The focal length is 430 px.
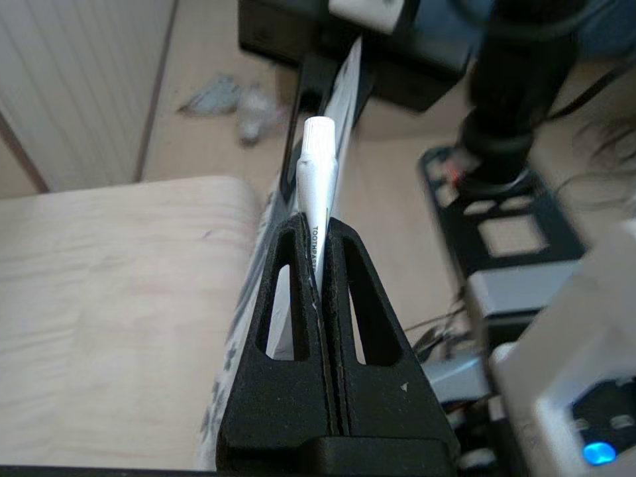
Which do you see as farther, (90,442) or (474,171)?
(474,171)

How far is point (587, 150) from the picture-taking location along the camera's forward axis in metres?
1.549

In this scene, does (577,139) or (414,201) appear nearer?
(414,201)

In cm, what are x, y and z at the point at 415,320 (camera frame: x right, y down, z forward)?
(24.4, 21.1, 112.4)

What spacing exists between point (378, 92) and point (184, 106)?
1.630 meters

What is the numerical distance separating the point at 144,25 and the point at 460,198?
5.378 feet

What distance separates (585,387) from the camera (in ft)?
1.157

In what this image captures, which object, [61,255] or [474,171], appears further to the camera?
[474,171]

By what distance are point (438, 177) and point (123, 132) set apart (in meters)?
1.109

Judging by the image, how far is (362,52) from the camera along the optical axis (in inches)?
8.55

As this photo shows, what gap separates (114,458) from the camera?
22.7cm

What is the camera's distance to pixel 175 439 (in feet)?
0.769

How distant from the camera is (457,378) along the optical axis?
0.773 m

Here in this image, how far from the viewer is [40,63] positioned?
0.853 meters

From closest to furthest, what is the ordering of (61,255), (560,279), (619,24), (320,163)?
(320,163)
(61,255)
(560,279)
(619,24)

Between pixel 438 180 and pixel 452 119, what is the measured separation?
104.0 cm

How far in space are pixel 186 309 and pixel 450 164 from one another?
41.7 centimetres

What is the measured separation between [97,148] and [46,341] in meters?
0.990

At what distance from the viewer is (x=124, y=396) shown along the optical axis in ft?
0.815

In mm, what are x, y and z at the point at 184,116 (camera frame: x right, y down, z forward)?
(-528, -480, 1664)

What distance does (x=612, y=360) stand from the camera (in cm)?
31.0

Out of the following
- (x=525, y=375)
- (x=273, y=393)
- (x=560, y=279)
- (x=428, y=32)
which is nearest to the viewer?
(x=273, y=393)

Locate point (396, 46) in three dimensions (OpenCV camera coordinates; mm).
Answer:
(37, -92, 211)
